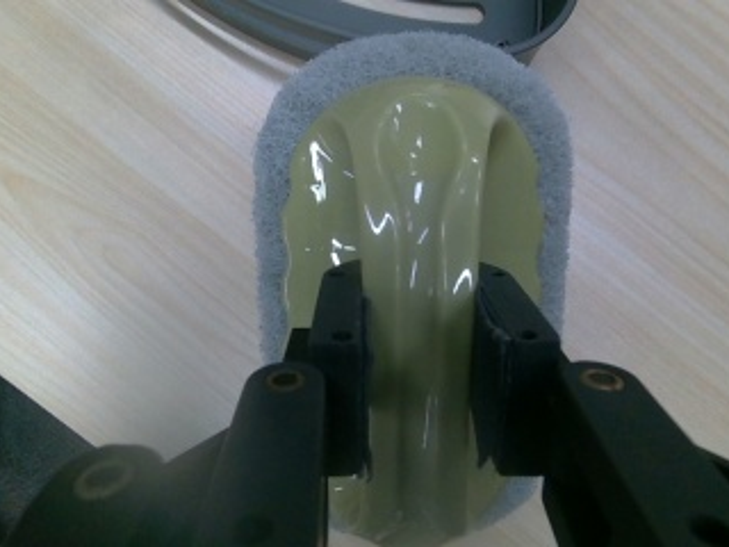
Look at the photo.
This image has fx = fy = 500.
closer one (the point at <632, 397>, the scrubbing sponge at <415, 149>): the point at <632, 397>
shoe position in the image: shoe not visible
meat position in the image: not in the image
